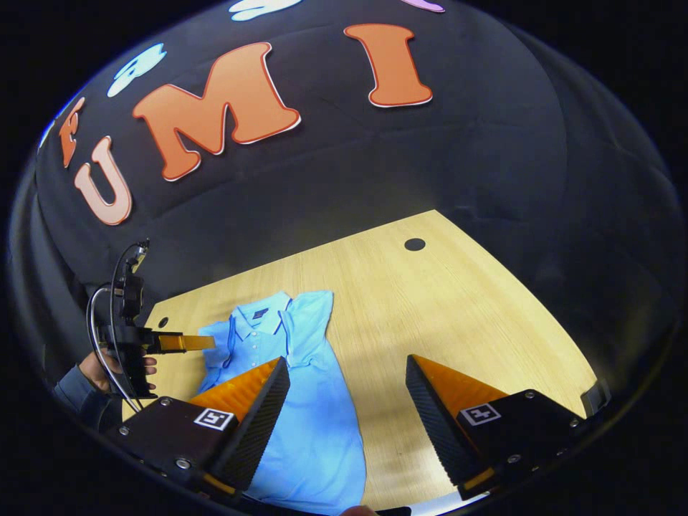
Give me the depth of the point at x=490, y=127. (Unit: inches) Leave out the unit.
17.2
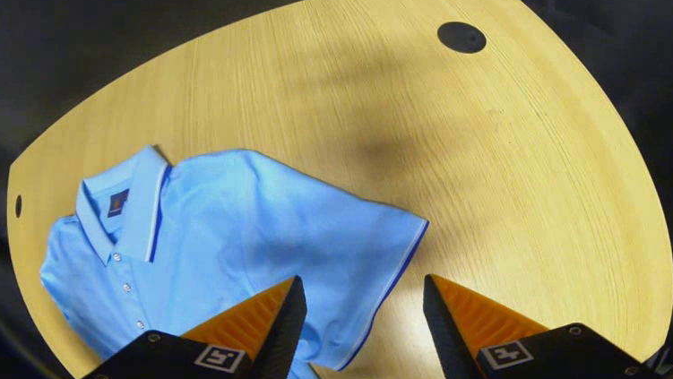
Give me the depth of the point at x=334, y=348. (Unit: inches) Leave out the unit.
7.4
